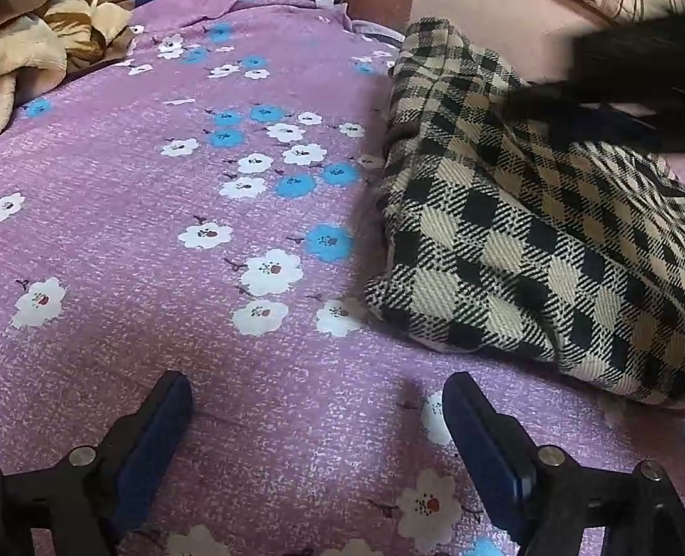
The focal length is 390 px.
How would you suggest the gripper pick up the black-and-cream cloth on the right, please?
Pinch a raised fold gently.
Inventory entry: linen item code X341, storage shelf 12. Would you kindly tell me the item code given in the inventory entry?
The item code is X341.
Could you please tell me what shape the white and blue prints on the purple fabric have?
They are shaped like small flowers with rounded petals.
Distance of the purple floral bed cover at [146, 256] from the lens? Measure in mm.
149 millimetres.
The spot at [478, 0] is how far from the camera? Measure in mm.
401 millimetres.
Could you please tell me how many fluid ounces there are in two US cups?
There are 16 US fluid ounces in two US cups.
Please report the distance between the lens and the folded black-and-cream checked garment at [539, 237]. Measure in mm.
135 millimetres.
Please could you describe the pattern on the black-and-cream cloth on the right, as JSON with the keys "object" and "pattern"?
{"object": "black-and-cream cloth", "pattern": "checked"}
